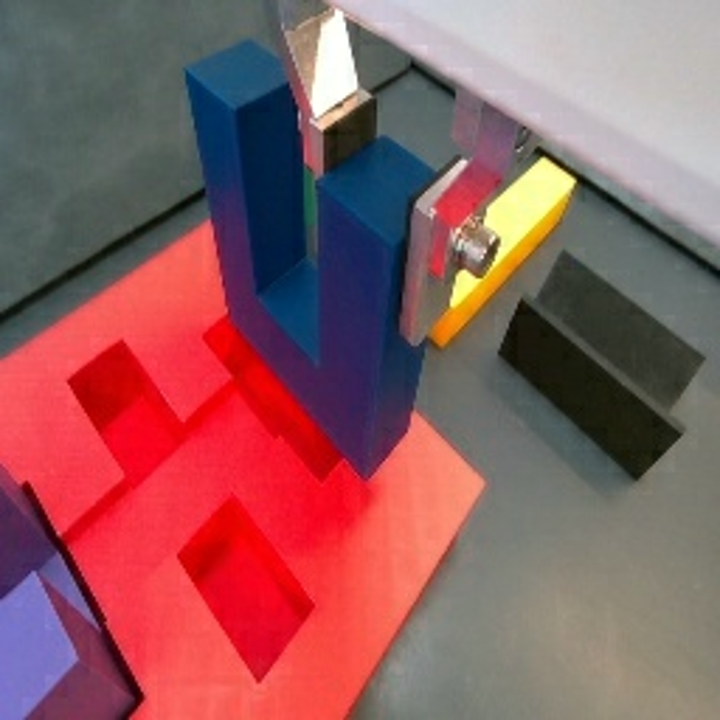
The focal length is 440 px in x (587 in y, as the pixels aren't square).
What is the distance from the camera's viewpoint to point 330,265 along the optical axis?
0.144m

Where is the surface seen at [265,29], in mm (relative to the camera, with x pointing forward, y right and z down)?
(439, -86, -251)

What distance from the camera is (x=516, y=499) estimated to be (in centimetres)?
29.5

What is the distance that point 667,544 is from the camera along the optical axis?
0.290 m

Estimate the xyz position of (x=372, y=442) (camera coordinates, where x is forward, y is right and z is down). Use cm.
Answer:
(17.7, 0.9, 2.4)

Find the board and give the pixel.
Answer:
(381, 549)

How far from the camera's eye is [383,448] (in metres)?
0.191

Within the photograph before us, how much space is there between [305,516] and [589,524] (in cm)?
19.6

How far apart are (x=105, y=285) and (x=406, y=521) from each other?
0.279 metres

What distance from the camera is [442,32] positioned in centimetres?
7.5

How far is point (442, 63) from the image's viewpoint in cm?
7.7

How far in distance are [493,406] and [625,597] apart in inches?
4.79

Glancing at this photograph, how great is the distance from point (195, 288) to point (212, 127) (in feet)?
0.440

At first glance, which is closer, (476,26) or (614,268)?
(476,26)

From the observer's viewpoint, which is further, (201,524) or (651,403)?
(651,403)

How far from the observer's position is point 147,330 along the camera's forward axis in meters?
0.265

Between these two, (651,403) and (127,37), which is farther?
(127,37)

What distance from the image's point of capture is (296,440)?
0.283 m
